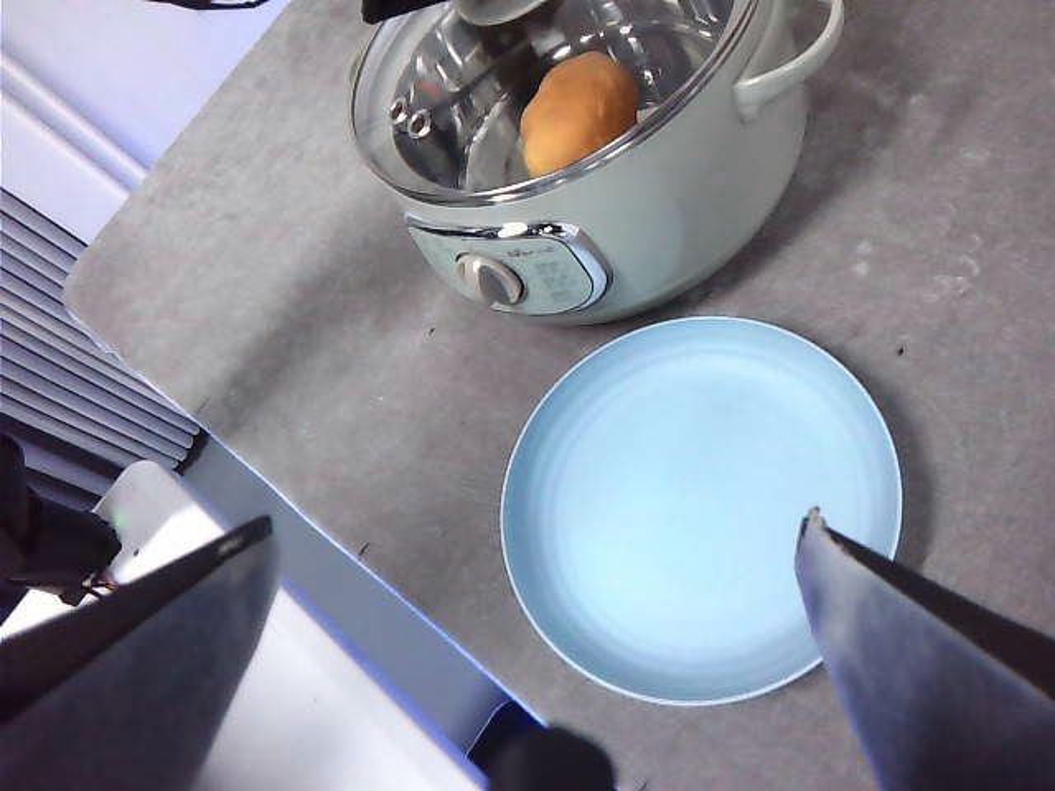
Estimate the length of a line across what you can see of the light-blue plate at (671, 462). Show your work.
True span ≈ 20.1 cm
Edges: (582, 672), (810, 342)
Span in the image = √((810 - 582)² + (672 - 342)²) = 401 px
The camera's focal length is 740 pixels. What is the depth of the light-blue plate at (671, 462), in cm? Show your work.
Depth = focal length × true span / span in the image = 740 × 20.1 / 401 = 37.1 cm
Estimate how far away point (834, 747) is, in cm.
31.9
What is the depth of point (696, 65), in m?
0.452
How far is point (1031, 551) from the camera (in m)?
0.321
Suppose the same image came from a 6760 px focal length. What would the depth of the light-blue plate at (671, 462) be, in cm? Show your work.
Depth = focal length × true span / span in the image = 6760 × 20.1 / 401 = 338.8 cm
